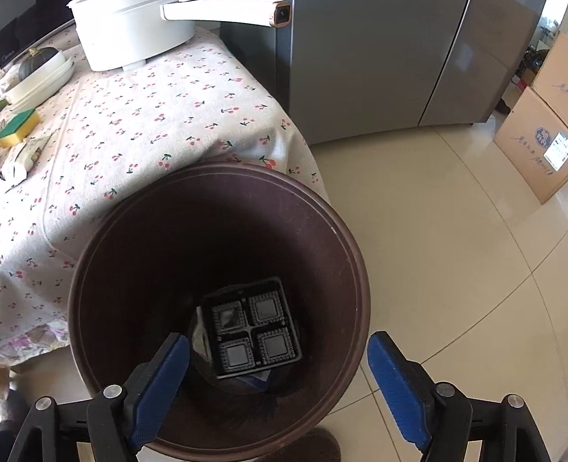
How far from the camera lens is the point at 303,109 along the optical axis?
19.81 inches

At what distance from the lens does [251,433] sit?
0.164 metres

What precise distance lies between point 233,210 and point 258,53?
0.430 meters

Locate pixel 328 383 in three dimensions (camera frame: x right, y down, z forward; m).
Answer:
(0.034, 0.112, 0.175)

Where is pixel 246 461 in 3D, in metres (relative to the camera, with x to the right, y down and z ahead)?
(-0.063, 0.390, 0.336)

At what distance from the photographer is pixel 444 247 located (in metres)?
0.540

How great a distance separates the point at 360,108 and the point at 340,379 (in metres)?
0.559

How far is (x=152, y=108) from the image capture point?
270 millimetres

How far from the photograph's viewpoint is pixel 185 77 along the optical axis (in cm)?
31.3

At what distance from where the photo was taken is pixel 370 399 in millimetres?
388

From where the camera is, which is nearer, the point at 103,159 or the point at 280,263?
the point at 103,159

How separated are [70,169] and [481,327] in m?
0.759

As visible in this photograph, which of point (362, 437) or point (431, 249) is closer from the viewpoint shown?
point (362, 437)

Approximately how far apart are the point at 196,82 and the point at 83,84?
0.274 meters

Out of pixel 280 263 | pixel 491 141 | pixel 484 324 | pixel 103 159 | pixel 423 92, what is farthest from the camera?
pixel 491 141

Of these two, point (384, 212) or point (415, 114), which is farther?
point (415, 114)

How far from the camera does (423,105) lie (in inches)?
23.88

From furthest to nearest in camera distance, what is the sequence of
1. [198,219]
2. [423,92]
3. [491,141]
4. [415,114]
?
[491,141] → [415,114] → [423,92] → [198,219]

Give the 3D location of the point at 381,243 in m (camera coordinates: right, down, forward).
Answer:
(0.201, 0.023, 0.535)

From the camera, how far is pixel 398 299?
0.479m

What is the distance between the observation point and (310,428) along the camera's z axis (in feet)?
0.476

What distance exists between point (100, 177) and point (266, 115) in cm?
17.3

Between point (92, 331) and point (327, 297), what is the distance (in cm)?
23.0
